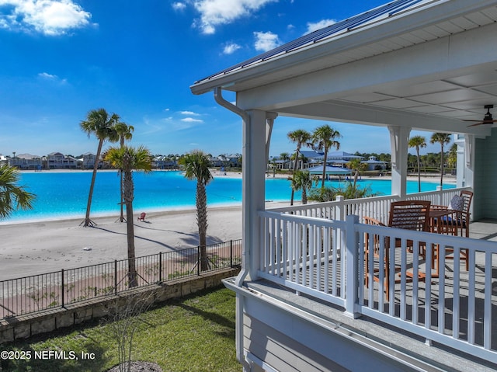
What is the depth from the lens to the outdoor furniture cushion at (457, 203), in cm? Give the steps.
Edge pixels: (449, 203), (464, 203)
Actual size across the line of sight ≈ 26.3 cm
Size in the image = 464 − 449 = 15 px
Focal length ≈ 320 px
Depth = focal length × actual size / size in the image = 320 × 26.3 / 15 = 561.1 cm
